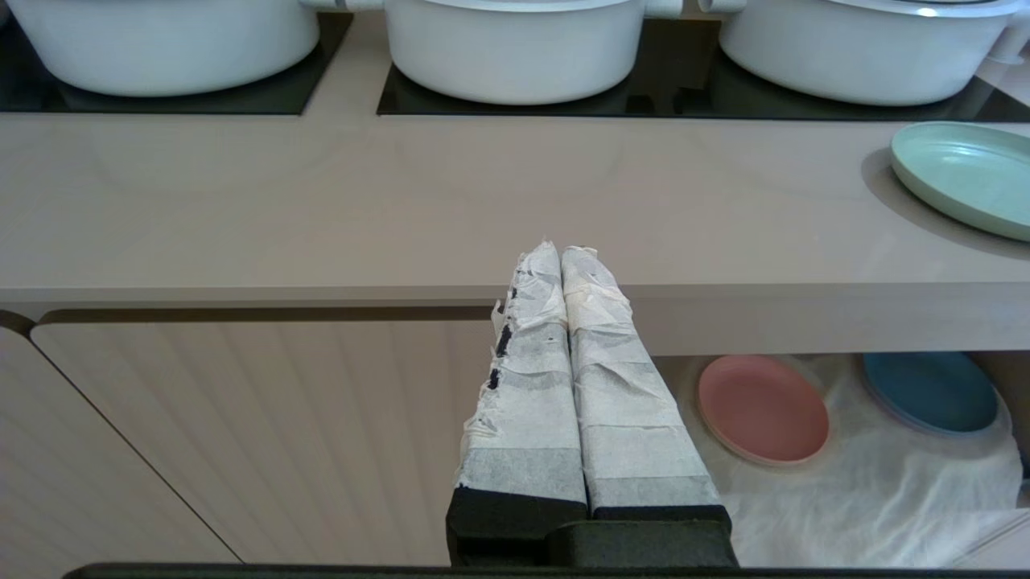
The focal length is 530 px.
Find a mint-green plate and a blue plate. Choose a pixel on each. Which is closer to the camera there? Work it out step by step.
Mint-green plate: at (963, 178), depth: about 53.1 cm
Blue plate: at (929, 392), depth: about 82.3 cm
Compare the depths: 53.1 < 82.3
Closer: mint-green plate
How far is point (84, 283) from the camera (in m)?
0.39
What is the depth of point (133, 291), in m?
0.39
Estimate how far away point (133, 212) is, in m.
0.45
